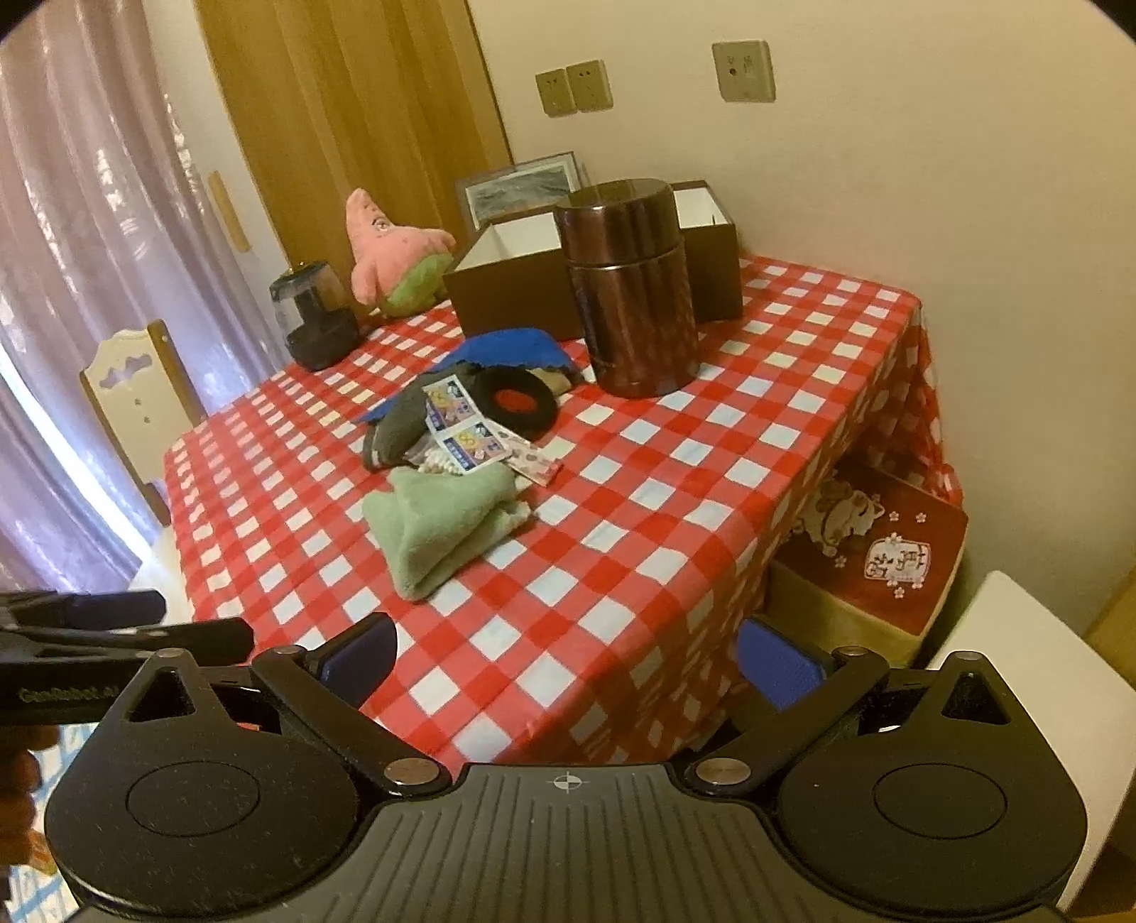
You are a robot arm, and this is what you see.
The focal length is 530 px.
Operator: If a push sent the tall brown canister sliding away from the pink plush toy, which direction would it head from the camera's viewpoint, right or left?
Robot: right
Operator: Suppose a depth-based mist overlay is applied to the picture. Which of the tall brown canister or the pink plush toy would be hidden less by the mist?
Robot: the tall brown canister
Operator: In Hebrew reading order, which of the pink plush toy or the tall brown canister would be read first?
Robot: the tall brown canister
